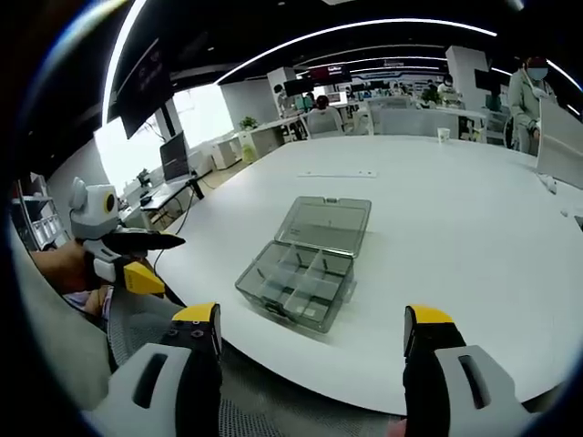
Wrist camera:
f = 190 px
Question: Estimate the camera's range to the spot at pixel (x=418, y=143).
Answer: 79.8 centimeters.

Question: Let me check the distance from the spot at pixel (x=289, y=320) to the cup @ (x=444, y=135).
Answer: 100.5 centimeters.

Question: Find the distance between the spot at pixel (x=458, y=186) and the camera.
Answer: 42.7 centimeters.

